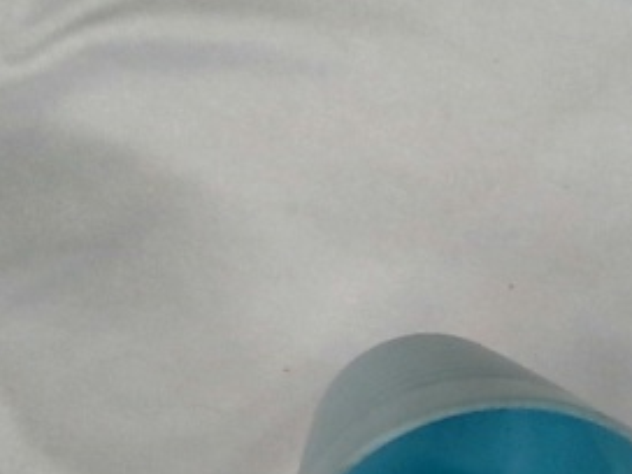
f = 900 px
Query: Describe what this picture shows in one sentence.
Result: A rounded, cup-like object with a pale outside and a bright blue inside sits at the bottom right, against a whitish, slightly wrinkled surface.
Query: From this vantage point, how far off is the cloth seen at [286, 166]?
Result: Approximately 369 millimeters.
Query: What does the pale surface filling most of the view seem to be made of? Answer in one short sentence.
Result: It seems to be made of fabric.
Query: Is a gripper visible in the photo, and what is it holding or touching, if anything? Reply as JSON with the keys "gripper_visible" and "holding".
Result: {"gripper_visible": false, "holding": null}
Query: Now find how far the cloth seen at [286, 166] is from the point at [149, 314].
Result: Best guess: 85 millimeters.
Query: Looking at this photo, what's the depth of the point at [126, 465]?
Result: About 390 millimeters from the camera.
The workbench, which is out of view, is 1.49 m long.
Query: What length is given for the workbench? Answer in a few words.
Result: 1.49 m
